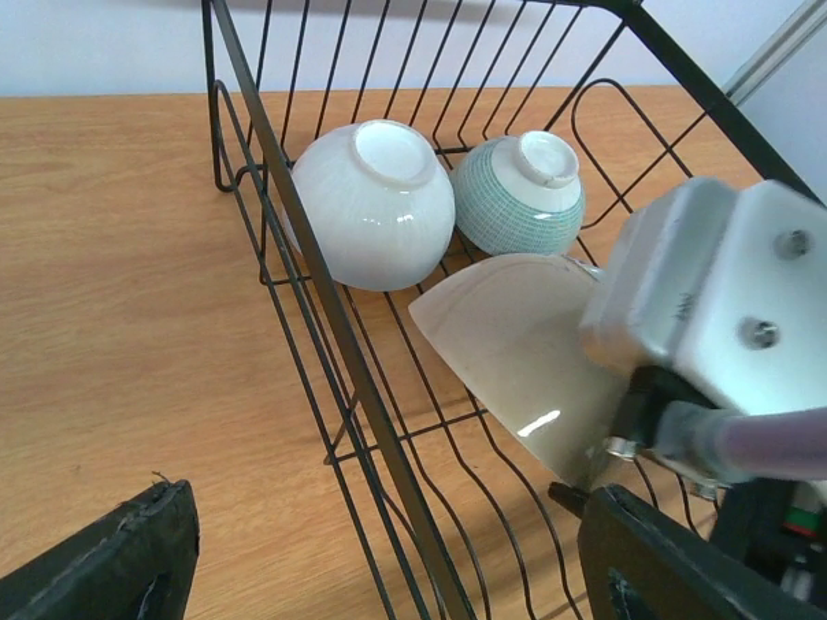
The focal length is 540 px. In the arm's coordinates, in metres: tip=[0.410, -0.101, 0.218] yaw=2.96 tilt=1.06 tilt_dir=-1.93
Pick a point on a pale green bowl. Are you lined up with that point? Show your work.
Pale green bowl: at (519, 192)
Going straight down, the gripper lands at: (261, 613)
Gap right in the picture ≈ 0.134 m
Gap up in the picture ≈ 0.261 m
Picture right, in the arm's axes = (cos(yaw), sin(yaw)) = (cos(2.96), sin(2.96)) = (-0.984, 0.181)
Picture up, in the arm's axes = (-sin(yaw), cos(yaw)) = (-0.181, -0.984)
Move = gap right * picture right + gap up * picture up = 0.134 * (-0.984, 0.181) + 0.261 * (-0.181, -0.984) = (-0.179, -0.233) m
Target = tip + move = (0.410, -0.101) + (-0.179, -0.233) = (0.231, -0.334) m
Distance to move = sqrt((-0.179)^2 + (-0.233)^2) = 0.294 m
Lined up (within 0.02 m)? 0.294 >= 0.02, so no
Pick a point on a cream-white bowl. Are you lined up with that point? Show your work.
Cream-white bowl: at (373, 203)
Going straight down, the gripper lands at: (261, 613)
Gap right in the picture ≈ 0.027 m
Gap up in the picture ≈ 0.207 m
Picture right, in the arm's axes = (cos(yaw), sin(yaw)) = (cos(2.96), sin(2.96)) = (-0.984, 0.181)
Picture up, in the arm's axes = (-sin(yaw), cos(yaw)) = (-0.181, -0.984)
Move = gap right * picture right + gap up * picture up = 0.027 * (-0.984, 0.181) + 0.207 * (-0.181, -0.984) = (-0.064, -0.199) m
Target = tip + move = (0.410, -0.101) + (-0.064, -0.199) = (0.346, -0.300) m
Distance to move = sqrt((-0.064)^2 + (-0.199)^2) = 0.209 m
Lined up (within 0.02 m)? 0.209 >= 0.02, so no
